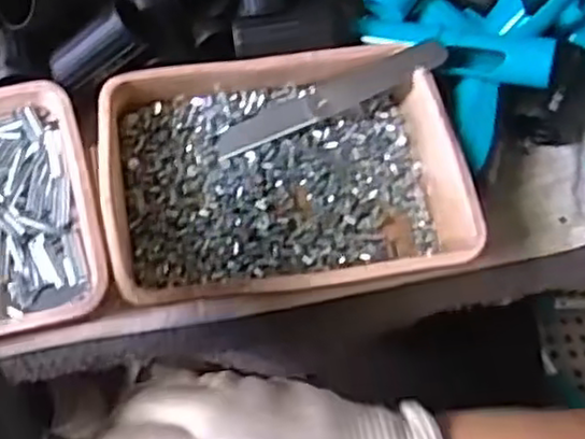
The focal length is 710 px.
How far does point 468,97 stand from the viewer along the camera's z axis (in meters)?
0.460

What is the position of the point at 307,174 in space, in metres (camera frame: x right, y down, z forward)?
(0.007, -0.029, 0.447)

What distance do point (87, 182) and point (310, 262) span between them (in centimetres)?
13.6

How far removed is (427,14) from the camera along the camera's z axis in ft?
1.565

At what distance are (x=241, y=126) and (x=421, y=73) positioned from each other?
11.3 centimetres

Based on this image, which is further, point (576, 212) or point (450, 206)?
point (576, 212)

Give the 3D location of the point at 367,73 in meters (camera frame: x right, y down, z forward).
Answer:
(0.045, -0.091, 0.449)

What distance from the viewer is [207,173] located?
436 millimetres

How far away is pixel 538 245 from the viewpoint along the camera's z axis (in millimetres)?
472

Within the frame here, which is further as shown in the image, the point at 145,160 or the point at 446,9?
the point at 446,9

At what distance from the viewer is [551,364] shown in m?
1.059

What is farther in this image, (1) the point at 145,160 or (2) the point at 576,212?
(2) the point at 576,212

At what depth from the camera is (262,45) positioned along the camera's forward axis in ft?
1.405

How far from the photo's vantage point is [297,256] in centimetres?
42.7

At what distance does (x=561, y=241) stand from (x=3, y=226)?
0.333m

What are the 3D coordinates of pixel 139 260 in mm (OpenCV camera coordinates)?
(-88, 24, 408)

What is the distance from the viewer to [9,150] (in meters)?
0.404

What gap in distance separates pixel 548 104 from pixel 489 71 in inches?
1.67

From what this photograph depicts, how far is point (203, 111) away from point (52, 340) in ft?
0.541

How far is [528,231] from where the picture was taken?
1.547 ft

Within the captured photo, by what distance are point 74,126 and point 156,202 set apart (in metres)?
0.068
